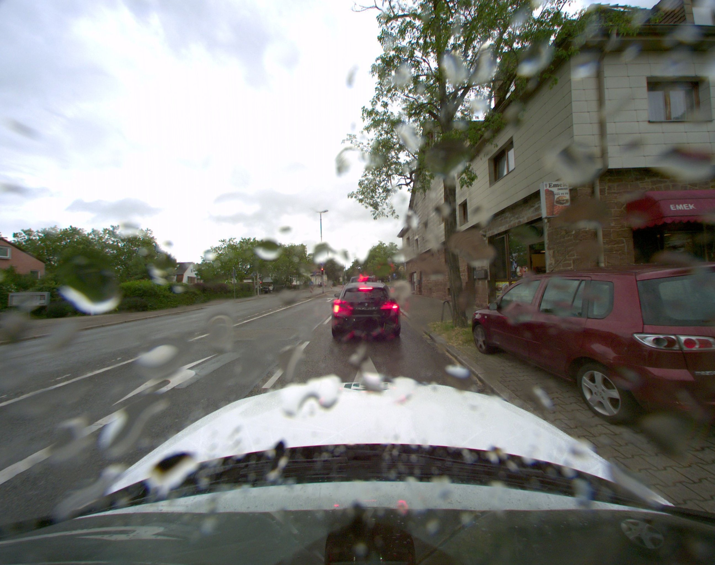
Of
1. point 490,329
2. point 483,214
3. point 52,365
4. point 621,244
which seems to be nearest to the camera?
point 490,329

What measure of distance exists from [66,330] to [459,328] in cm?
1515

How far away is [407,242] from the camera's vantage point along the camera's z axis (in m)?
26.5

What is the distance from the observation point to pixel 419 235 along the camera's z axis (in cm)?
2138

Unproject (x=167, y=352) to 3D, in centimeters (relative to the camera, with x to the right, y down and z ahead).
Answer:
(-442, 160, 607)

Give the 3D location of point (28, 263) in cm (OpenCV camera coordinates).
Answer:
(-4381, -229, 3509)

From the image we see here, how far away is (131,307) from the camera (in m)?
17.3

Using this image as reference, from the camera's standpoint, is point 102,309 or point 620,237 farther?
point 102,309

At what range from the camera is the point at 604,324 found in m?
2.62

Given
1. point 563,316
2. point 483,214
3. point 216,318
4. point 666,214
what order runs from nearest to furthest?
point 563,316 → point 666,214 → point 483,214 → point 216,318

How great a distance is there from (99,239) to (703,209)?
6955 cm

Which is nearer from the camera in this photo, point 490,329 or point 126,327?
point 490,329

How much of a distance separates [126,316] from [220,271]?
38533 millimetres

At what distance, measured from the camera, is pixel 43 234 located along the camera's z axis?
166 feet

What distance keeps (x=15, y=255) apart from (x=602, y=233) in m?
56.7

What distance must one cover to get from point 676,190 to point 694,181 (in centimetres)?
122

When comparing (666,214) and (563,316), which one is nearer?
(563,316)

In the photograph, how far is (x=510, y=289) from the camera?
423 cm

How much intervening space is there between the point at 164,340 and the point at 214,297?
837 inches

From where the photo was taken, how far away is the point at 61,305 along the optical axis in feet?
56.6

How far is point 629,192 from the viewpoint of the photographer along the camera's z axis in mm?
6579

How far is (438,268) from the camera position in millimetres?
17757

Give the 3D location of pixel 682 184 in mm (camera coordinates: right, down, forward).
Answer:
(8012, -2373, 6689)
